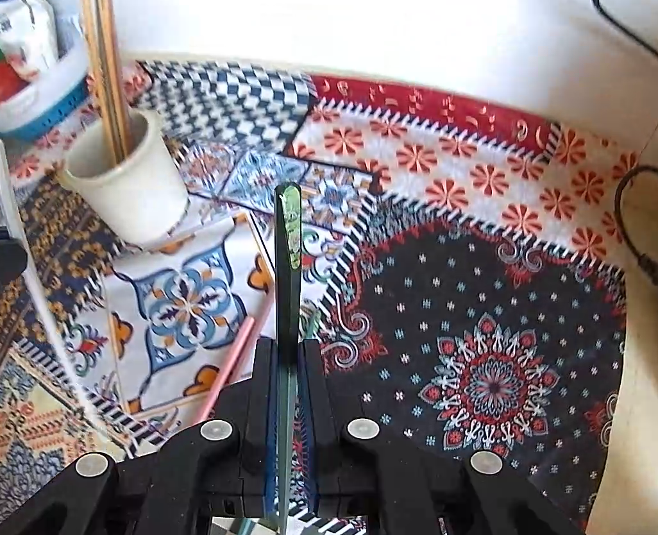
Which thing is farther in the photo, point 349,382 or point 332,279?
point 332,279

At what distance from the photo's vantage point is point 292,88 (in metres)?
0.399

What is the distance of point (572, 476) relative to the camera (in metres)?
0.222

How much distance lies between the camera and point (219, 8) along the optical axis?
0.344 m

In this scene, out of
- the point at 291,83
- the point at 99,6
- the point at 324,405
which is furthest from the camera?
the point at 291,83

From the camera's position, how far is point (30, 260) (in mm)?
142

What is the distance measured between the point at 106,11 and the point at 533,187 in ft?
1.389

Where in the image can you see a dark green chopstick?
[289, 254]

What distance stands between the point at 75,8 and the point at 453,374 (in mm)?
628

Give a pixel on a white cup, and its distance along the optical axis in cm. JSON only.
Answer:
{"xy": [126, 197], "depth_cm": 27.9}

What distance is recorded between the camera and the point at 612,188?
1.069 ft

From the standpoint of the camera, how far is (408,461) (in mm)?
68

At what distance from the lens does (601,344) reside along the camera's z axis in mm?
267

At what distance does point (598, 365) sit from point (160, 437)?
344 millimetres

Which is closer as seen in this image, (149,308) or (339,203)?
(149,308)

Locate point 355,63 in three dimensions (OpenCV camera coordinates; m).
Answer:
(0.031, -0.203, 0.360)

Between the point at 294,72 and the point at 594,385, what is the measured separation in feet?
1.316

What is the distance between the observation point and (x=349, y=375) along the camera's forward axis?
27.3cm

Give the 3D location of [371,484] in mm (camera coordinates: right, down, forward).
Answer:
(9, 42, 68)
